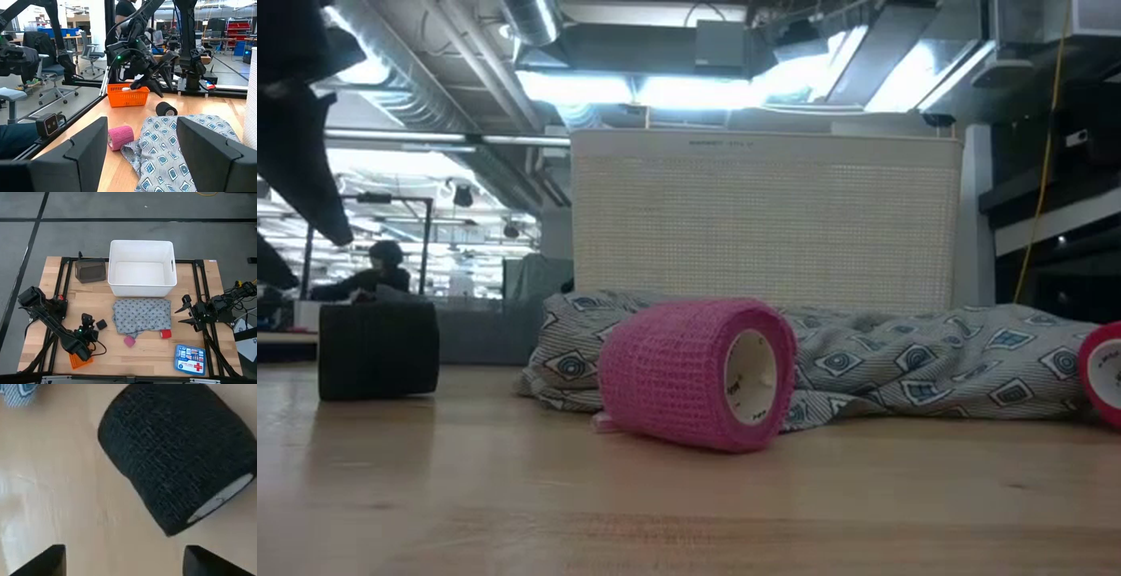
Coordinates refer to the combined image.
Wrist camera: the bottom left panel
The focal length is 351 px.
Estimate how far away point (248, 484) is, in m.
0.15
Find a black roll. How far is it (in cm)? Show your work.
Location: (184, 448)
Edge pixels: (128, 479), (227, 407)
Size in the image = √((227 - 128)² + (479 - 407)²) = 122 px
Physical size ≈ 4.6 cm
Depth = focal length × physical size / size in the image = 351 × 4.6 / 122 = 13.2 cm
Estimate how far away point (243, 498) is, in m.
0.15
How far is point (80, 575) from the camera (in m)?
0.22
